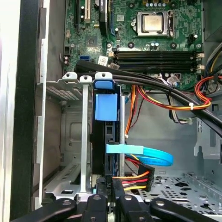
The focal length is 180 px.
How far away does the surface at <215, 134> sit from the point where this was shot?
11.0 inches.
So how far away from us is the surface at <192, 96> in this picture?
12.5 inches.
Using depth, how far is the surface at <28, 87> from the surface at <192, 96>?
10.4 inches.
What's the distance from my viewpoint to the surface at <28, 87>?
6.5 inches.
